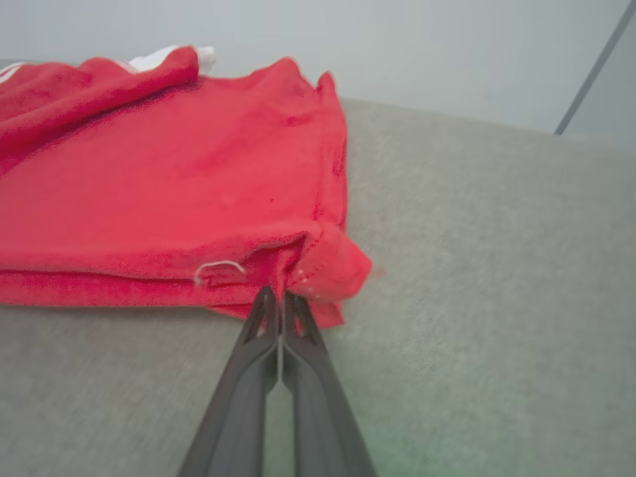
From the lens, point <55, 422> is about 11.2 centimetres away.
As far as I can tell, point <532, 284> is 17.5 centimetres from the camera.
From the viewpoint of this photo, point <470, 344> is 14.8 centimetres away.
The Euclidean distance from point <55, 422> to point <485, 291> measures 20.0 centimetres.
The range from the camera to point <549, 236> is 20.3 centimetres.
A straight line from point <470, 344> to point <211, 175> would be 17.4 centimetres long.
